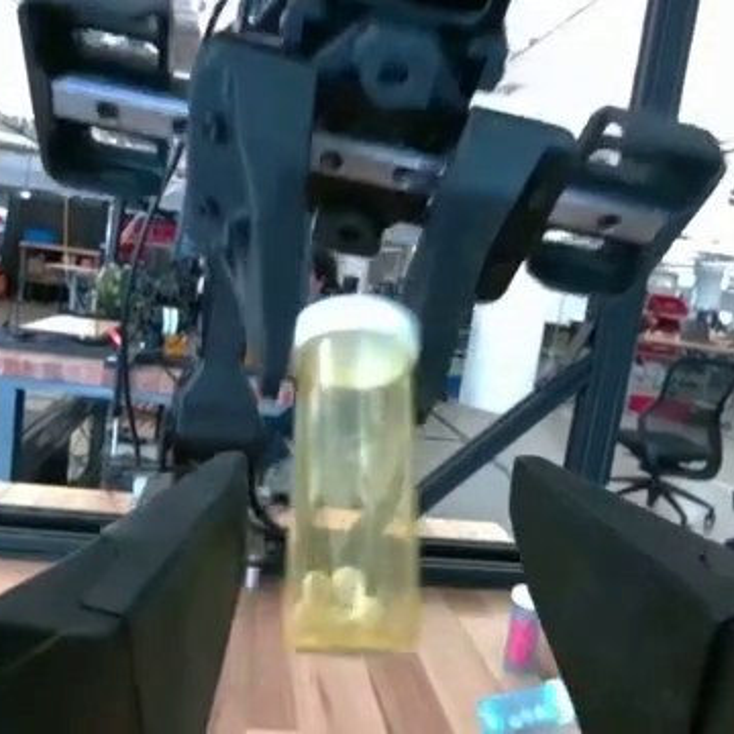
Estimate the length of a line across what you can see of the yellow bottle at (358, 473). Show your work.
Real span ≈ 2.2 cm
Edge pixels: (296, 473), (412, 473)
Span in pixels = 412 − 296 = 116 px
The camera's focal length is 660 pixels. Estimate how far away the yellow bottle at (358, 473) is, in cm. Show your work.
Distance from the camera = focal length × real span ÷ span in pixels = 660 × 2.2 ÷ 116 = 12.5 cm
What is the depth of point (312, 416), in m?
0.130
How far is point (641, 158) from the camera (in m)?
0.182
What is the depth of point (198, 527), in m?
0.077
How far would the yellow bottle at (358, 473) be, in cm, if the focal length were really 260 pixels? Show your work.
Distance from the camera = focal length × real span ÷ span in pixels = 260 × 2.2 ÷ 116 = 4.9 cm
